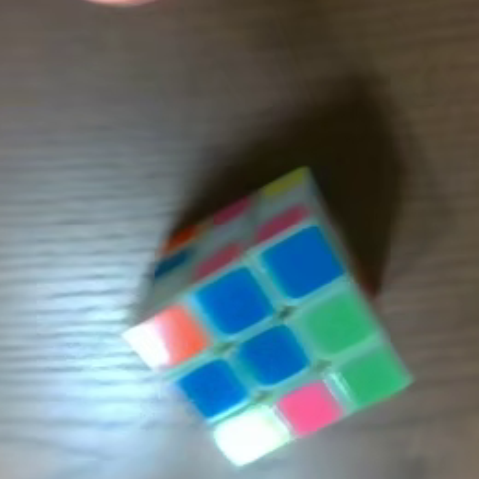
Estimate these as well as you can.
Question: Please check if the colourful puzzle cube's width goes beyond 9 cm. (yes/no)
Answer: No.

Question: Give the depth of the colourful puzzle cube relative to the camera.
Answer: The camera is 15.3 cm from the colourful puzzle cube.

